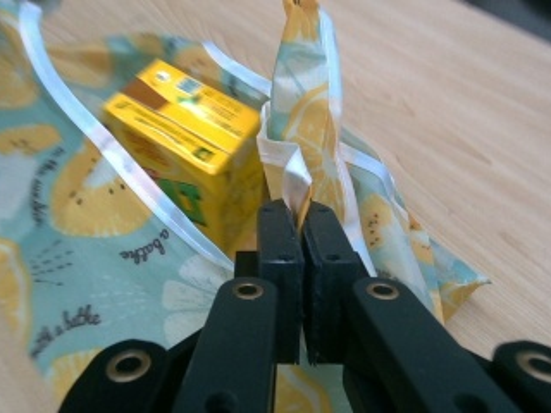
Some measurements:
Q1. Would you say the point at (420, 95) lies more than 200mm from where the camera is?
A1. yes

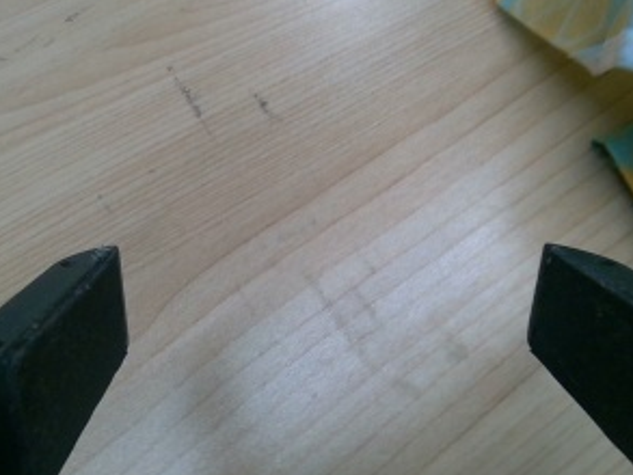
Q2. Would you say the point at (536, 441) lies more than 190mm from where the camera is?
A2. no

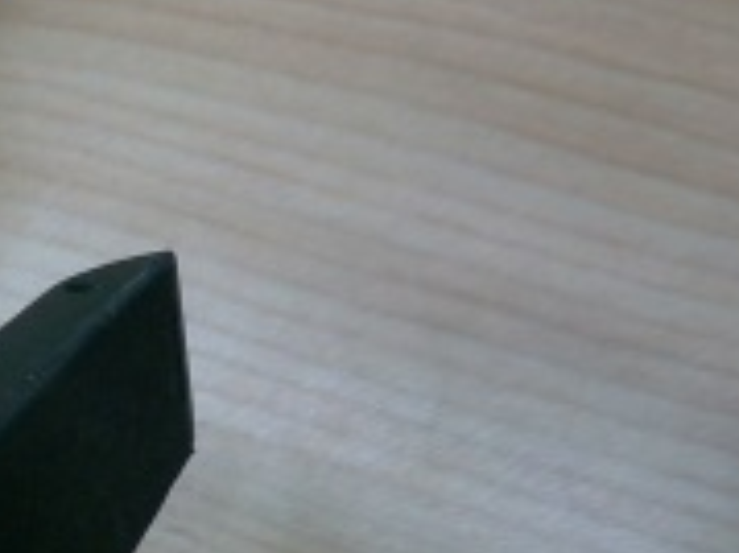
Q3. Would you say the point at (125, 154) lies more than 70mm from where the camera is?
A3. yes

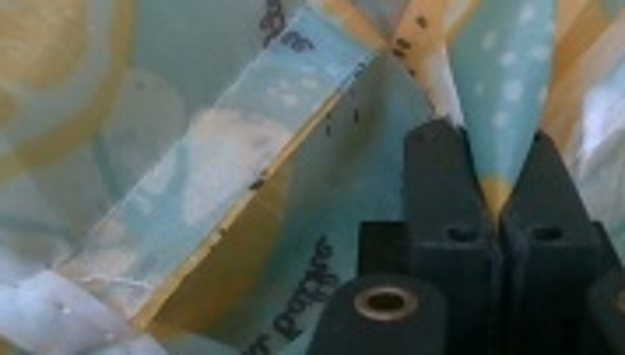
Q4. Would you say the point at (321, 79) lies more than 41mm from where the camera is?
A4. yes

